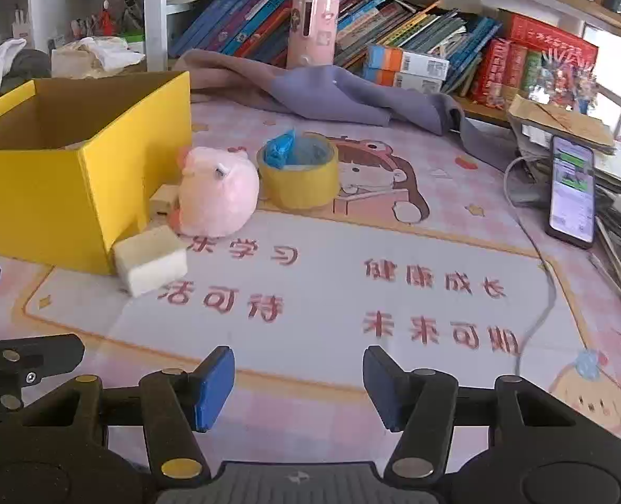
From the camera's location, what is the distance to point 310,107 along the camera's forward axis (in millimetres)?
577

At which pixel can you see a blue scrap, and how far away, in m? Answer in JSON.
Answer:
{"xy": [281, 148], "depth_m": 0.389}

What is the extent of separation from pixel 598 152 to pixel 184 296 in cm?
57.3

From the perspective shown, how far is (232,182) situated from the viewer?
0.31 m

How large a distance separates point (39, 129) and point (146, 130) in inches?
10.05

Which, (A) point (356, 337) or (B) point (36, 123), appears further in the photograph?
(B) point (36, 123)

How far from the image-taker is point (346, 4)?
62.0cm

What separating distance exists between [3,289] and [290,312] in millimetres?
258

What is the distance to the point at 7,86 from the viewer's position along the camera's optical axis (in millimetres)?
587

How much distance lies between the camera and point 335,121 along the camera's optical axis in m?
0.60

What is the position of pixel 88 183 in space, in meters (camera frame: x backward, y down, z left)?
(-0.241, -0.049, 0.154)

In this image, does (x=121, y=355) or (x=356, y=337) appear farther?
(x=356, y=337)

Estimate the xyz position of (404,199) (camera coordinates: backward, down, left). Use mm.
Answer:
(-439, -60, -108)

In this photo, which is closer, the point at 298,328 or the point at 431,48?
the point at 298,328

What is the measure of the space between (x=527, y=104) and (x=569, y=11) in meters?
0.30

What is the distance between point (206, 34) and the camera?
0.69 meters

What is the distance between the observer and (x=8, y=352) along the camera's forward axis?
10.2 centimetres

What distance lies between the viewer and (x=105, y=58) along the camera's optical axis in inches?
19.27
